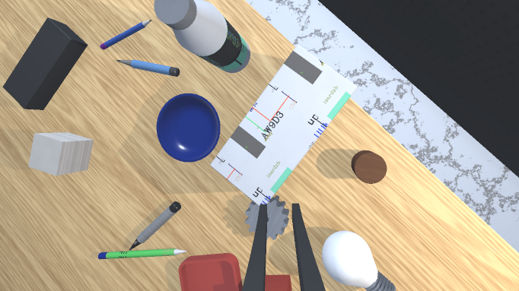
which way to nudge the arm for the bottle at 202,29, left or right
left
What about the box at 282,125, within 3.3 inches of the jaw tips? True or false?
false
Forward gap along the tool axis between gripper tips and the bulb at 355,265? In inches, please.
approx. 3.5 inches
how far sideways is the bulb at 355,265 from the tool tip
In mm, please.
82 millimetres right
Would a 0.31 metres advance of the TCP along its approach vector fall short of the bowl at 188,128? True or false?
false
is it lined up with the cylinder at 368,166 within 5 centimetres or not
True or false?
false
